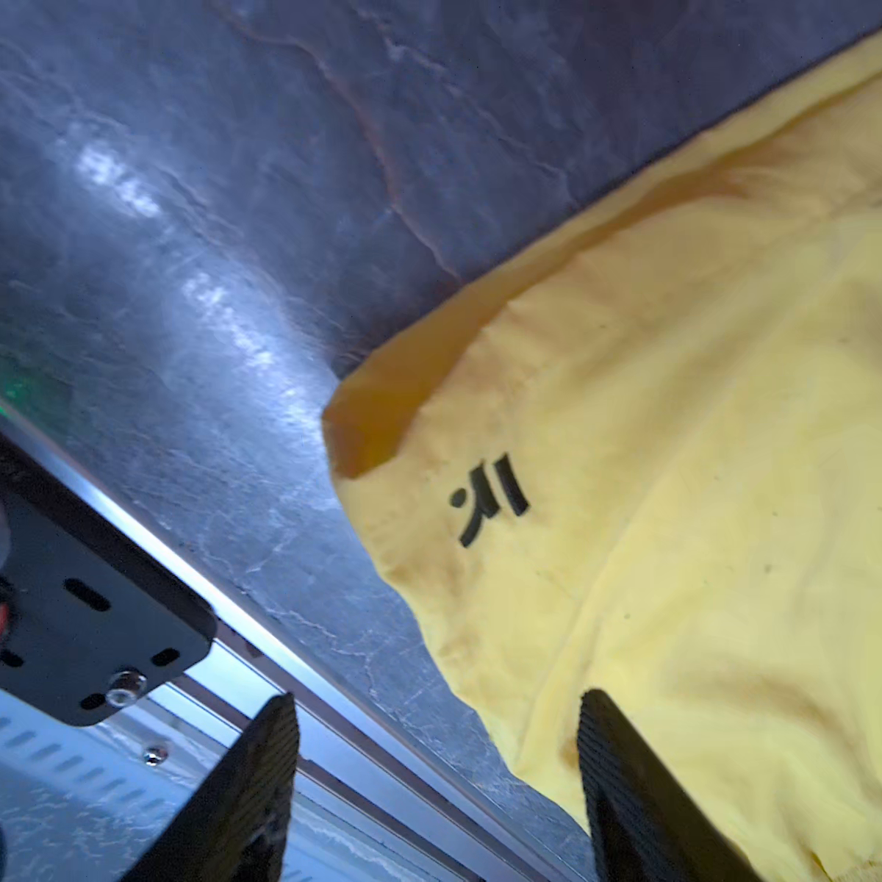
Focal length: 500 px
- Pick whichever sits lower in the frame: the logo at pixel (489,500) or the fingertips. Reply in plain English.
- The fingertips are lower in the frame.
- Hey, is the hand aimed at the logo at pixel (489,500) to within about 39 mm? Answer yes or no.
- Yes.
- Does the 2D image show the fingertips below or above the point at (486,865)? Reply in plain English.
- The fingertips appear above the point at (486,865) in the 2D image.
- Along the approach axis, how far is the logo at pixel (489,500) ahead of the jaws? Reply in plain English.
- Depth-wise, along the approach, the logo at pixel (489,500) lies in front of the fingers by 7.7 cm.
